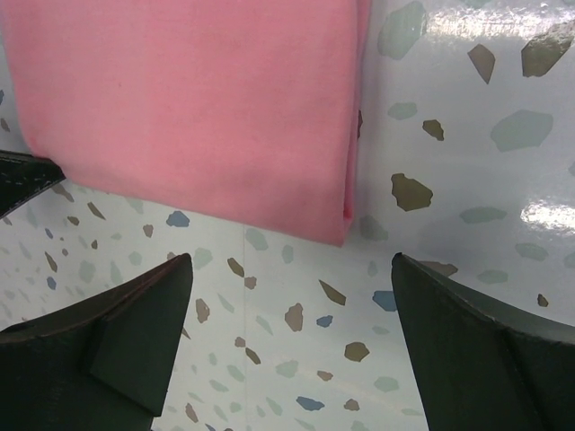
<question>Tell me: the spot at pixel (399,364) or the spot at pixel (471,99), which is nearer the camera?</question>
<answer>the spot at pixel (471,99)</answer>
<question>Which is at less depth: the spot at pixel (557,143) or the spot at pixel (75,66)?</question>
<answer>the spot at pixel (557,143)</answer>
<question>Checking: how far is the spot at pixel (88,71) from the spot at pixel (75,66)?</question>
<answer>~0.01 metres</answer>
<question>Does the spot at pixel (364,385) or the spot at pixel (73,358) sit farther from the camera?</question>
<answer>the spot at pixel (364,385)</answer>
